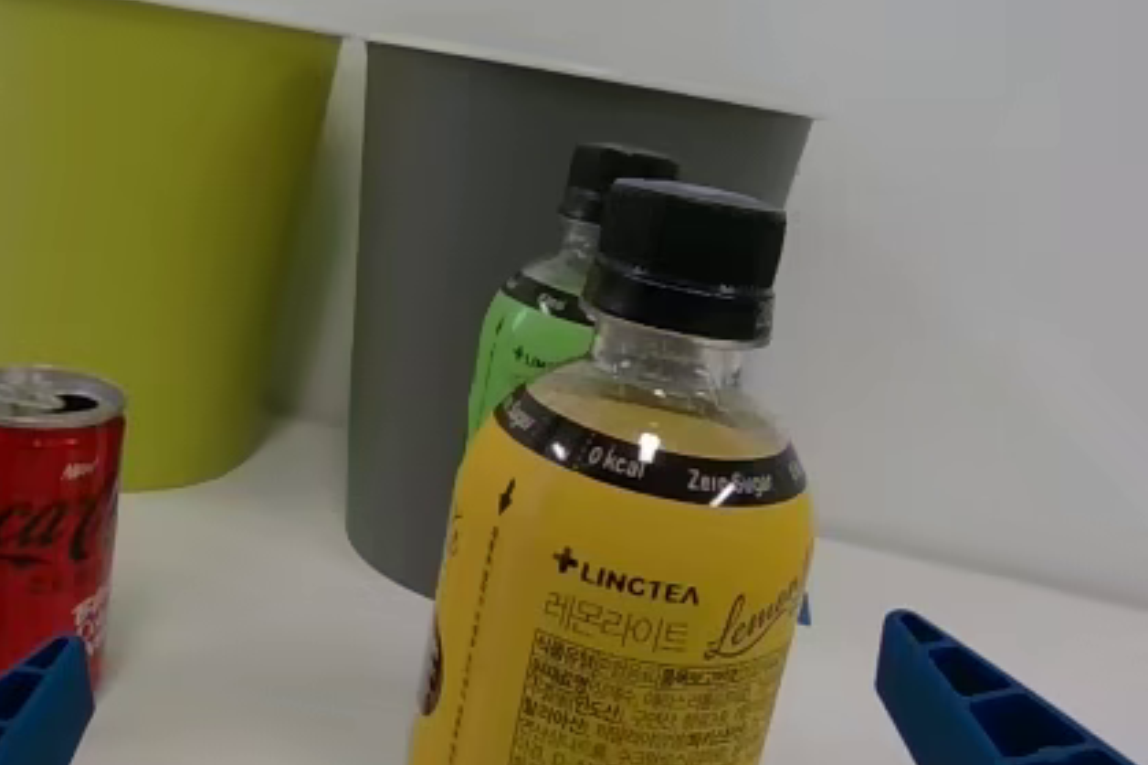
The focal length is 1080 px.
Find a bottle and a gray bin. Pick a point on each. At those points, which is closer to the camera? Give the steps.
Bottle: pixel (620, 588), depth: about 16.2 cm
Gray bin: pixel (456, 179), depth: about 41.1 cm
Compare the depths: 16.2 < 41.1
Answer: bottle
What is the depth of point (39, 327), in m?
0.480
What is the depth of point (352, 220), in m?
0.607
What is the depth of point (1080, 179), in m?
0.541
